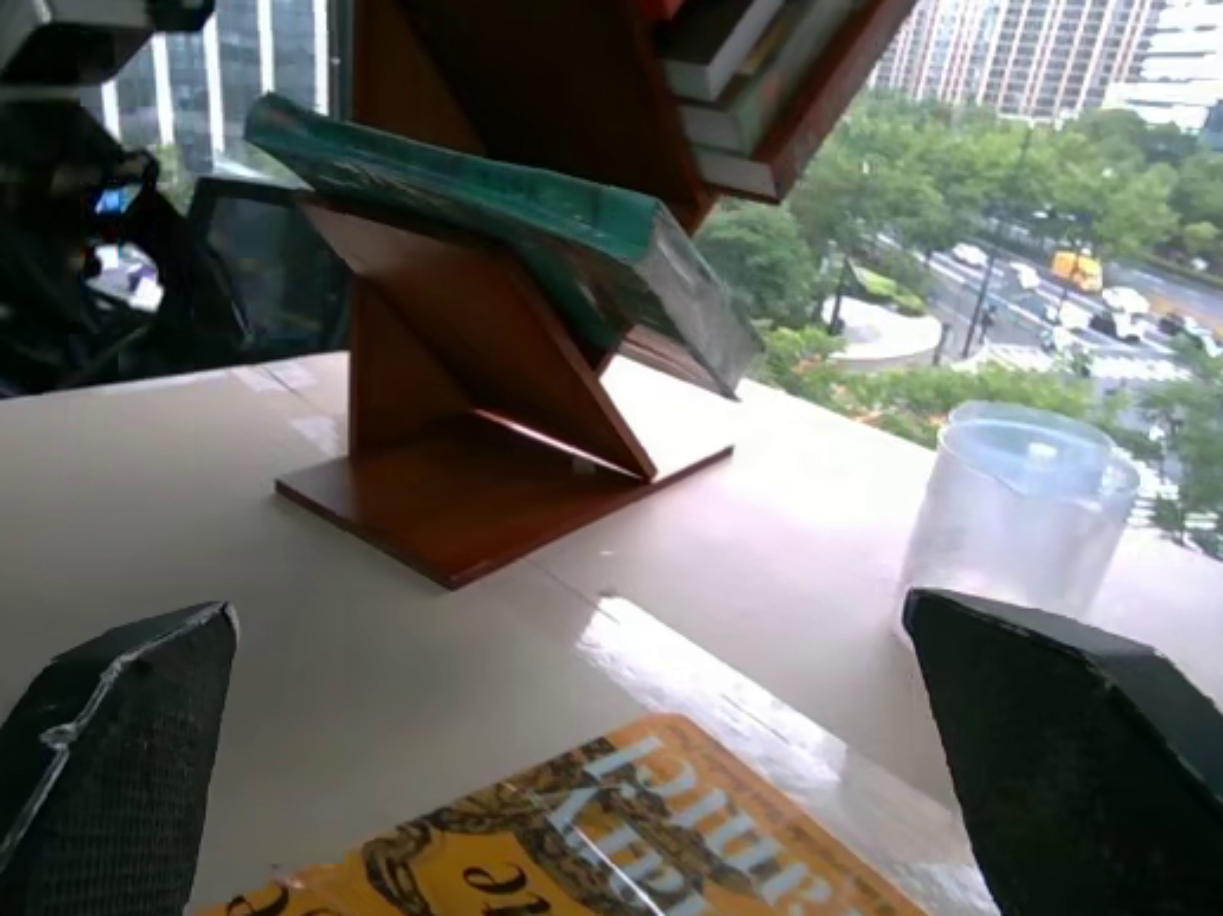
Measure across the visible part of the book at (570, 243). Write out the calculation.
Real size ≈ 22.3 cm
Edges: (347, 120), (759, 347)
Apparent size = √((759 − 347)² + (347 − 120)²) = 470 px
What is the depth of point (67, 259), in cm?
33.5
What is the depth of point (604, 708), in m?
0.375
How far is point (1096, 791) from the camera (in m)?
0.071
